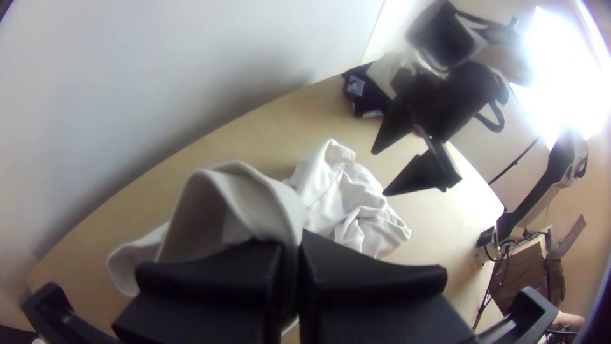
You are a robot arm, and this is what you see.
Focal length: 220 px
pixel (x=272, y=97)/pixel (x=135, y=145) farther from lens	Pixel (x=272, y=97).
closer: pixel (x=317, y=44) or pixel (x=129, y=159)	Pixel (x=129, y=159).
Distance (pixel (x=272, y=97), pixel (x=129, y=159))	48.8 centimeters.
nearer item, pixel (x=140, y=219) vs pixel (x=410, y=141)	Pixel (x=140, y=219).
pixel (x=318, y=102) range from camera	55.3 centimeters.
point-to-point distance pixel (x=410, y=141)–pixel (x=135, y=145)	71.5 centimeters.
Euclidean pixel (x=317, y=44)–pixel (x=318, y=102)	28.0 centimeters.
